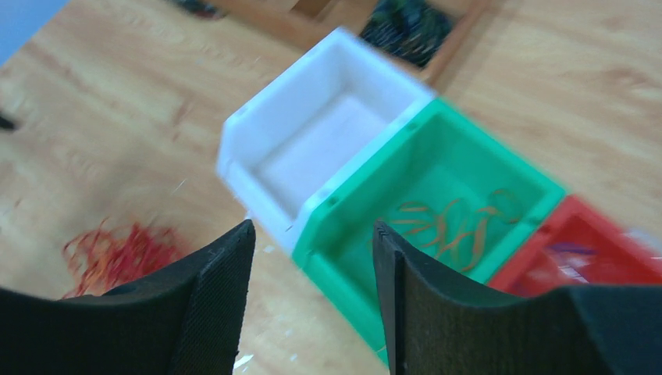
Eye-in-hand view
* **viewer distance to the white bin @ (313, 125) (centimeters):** 37.5
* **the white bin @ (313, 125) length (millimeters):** 187
